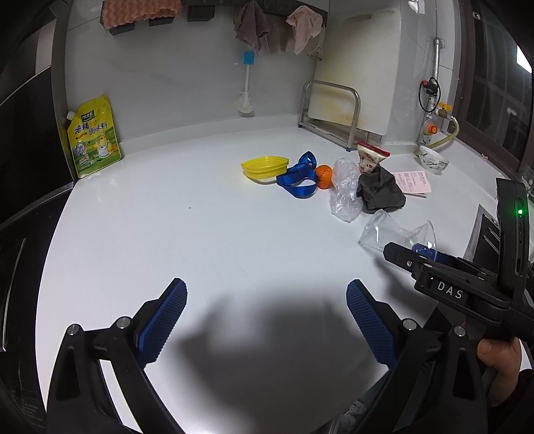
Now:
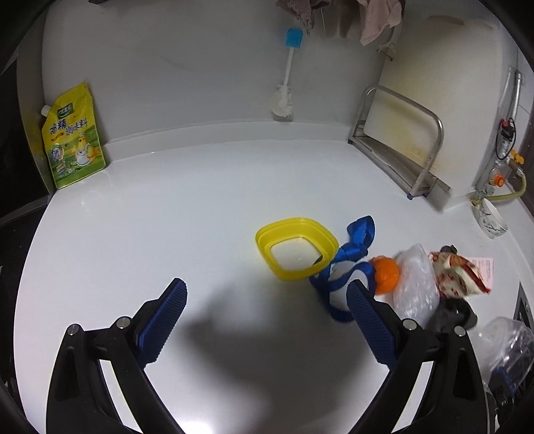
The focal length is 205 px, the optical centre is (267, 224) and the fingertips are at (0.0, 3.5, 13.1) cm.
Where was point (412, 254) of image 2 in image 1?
[339, 160]
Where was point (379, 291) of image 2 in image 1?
[322, 186]
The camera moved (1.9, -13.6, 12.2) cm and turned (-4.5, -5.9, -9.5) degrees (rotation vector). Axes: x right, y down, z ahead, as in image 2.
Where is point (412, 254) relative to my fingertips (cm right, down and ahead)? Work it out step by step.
Match in image 1: (339, 160)
Lens distortion: too large to triangulate
Depth by eye ≈ 17.1 cm
Right of the camera ≈ 15.0 cm
Down from the camera ≈ 3.1 cm
From the fingertips = (right, down, depth) − fingertips = (15.0, 3.1, 17.1) − (0.0, 3.5, 13.1) = (15.0, -0.4, 4.0) cm
Between the fingers? no
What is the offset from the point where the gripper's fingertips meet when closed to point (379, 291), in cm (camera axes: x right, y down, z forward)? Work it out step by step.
Match in image 1: (322, 186)
Lens distortion: too large to triangulate
Depth by eye ≈ 17.5 cm
Right of the camera ≈ 11.3 cm
Down from the camera ≈ 6.8 cm
From the fingertips = (right, down, depth) − fingertips = (11.3, 6.8, 17.5) − (0.0, 3.5, 13.1) = (11.3, 3.3, 4.4) cm
Between the fingers? no
